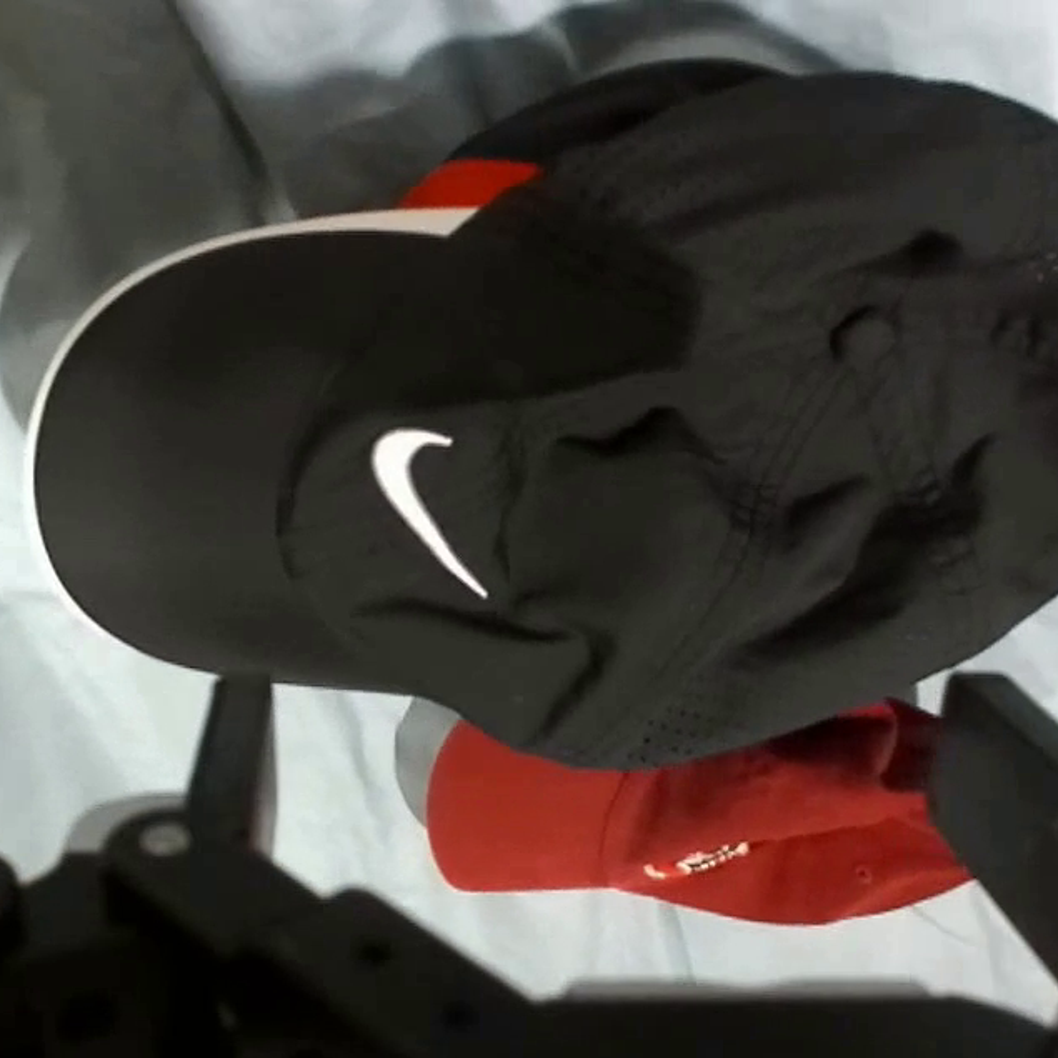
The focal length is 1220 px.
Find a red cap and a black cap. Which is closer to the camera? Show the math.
Red cap: pixel (780, 835), depth ≈ 41.9 cm
Black cap: pixel (617, 460), depth ≈ 29.8 cm
Comparison: 29.8 < 41.9
Closer to the camera: black cap
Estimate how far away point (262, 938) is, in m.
0.094
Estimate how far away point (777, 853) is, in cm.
48.3
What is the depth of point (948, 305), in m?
0.289
